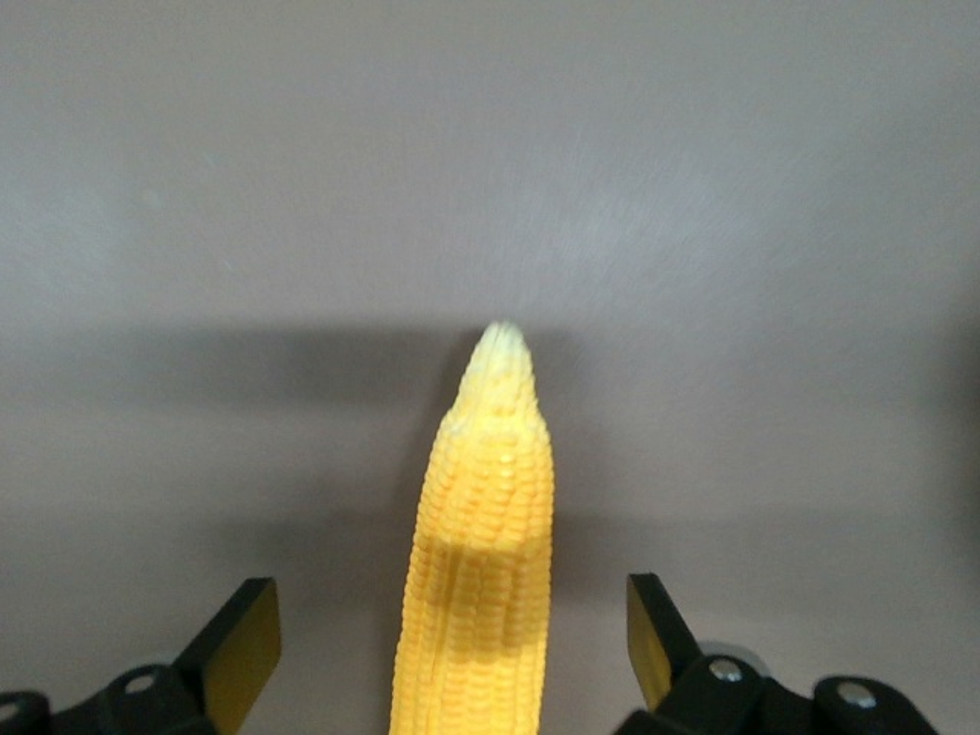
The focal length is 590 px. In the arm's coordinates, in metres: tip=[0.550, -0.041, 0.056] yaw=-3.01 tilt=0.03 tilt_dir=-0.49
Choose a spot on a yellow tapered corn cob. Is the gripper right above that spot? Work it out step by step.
Yellow tapered corn cob: pixel (478, 588)
Spot straight below the gripper: (454, 585)
Error right in the picture ≈ 0.006 m
Error up in the picture ≈ -0.001 m
Picture right, in the arm's axes = (cos(yaw), sin(yaw)) = (cos(-3.01), sin(-3.01)) = (-0.991, -0.131)
Picture up, in the arm's axes = (-sin(yaw), cos(yaw)) = (0.131, -0.991)
Move = error right · picture right + error up · picture up = 0.006 · (-0.991, -0.131) + (-0.001) · (0.131, -0.991) = (-0.006, 0.000) m
New position = tip + move = (0.550, -0.041) + (-0.006, 0.000) = (0.544, -0.041) m
Length of the move = √((-0.006)² + 0.000²) = 0.006 m
Lined up (within 0.02 m)? 0.006 < 0.02, so yes
